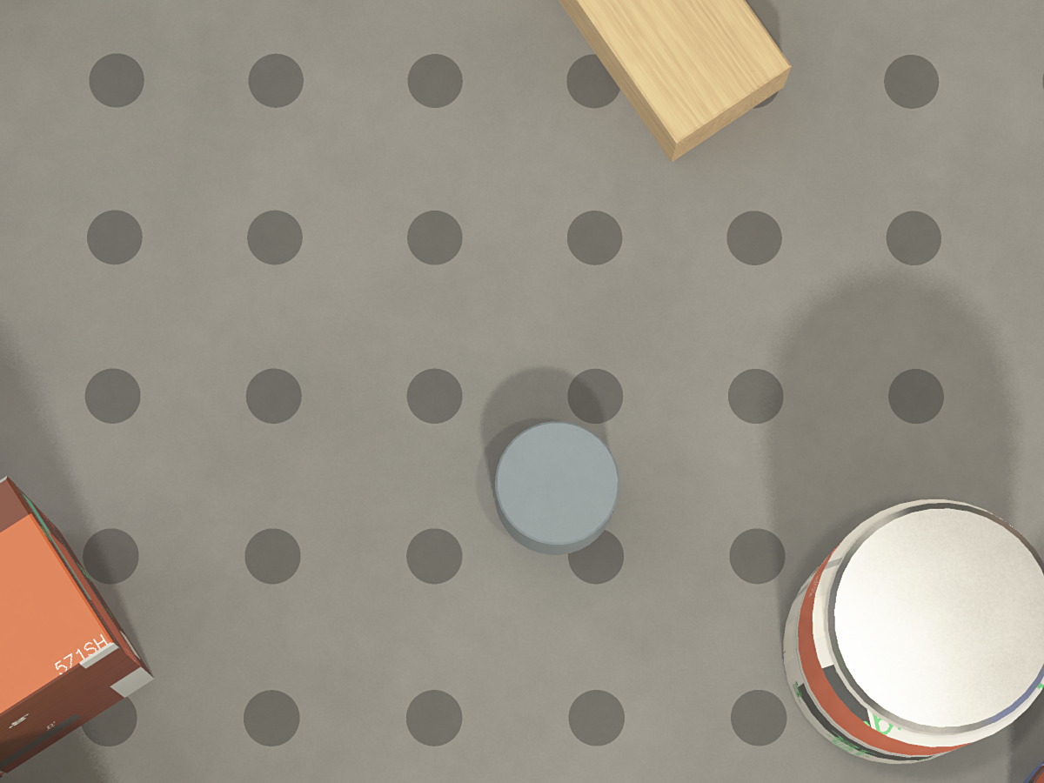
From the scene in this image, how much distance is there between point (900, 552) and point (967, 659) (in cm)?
3.8

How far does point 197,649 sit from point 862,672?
0.256 m

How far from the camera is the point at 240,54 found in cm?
141.2

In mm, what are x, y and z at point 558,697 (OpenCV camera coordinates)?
(13, 104, 1383)

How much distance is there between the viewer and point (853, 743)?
1.339 m

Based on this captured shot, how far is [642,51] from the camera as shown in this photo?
1378 mm

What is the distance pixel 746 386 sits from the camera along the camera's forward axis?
55.07 inches

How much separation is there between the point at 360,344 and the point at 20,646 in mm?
221

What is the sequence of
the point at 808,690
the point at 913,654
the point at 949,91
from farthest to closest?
the point at 949,91
the point at 808,690
the point at 913,654

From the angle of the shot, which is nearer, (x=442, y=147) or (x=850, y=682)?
(x=850, y=682)

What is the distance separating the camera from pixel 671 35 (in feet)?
4.524

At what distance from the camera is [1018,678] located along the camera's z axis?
4.080 ft

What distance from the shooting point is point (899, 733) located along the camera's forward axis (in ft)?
4.130

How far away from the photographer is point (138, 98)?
1409 millimetres

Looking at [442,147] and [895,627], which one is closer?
[895,627]

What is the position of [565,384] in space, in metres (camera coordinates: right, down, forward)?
(0.015, -0.002, 1.398)

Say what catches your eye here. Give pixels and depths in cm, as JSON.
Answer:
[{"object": "cylinder", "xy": [556, 487], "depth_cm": 135.6}]

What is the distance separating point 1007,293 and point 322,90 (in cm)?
24.6
